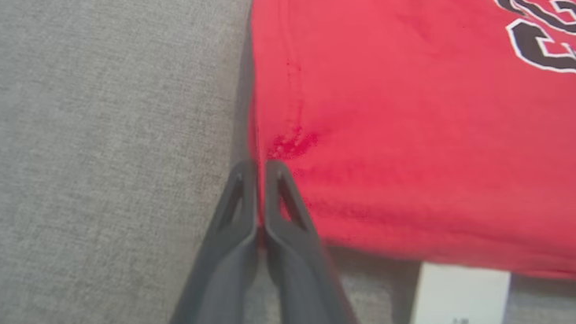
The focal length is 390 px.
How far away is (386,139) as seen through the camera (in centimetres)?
14.2

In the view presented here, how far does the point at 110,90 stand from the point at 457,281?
0.450ft

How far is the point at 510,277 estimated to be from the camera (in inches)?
5.32

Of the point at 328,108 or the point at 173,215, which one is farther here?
the point at 328,108

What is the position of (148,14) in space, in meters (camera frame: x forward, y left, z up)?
(0.172, 0.065, 0.069)

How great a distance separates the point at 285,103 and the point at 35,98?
0.091 meters

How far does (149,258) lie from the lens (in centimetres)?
11.4

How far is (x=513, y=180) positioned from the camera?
14.0 centimetres

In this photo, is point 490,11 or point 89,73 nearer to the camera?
point 89,73

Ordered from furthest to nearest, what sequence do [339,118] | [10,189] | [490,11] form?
1. [490,11]
2. [339,118]
3. [10,189]

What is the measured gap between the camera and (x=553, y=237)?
0.413ft

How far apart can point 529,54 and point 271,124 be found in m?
0.156

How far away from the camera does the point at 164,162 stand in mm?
130

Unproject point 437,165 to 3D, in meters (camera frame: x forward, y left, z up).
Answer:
(0.138, -0.052, -0.001)

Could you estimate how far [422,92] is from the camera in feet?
0.539

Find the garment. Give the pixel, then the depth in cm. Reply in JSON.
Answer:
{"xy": [432, 119], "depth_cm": 15.4}

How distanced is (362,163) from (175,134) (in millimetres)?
67

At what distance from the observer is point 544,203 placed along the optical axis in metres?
0.133
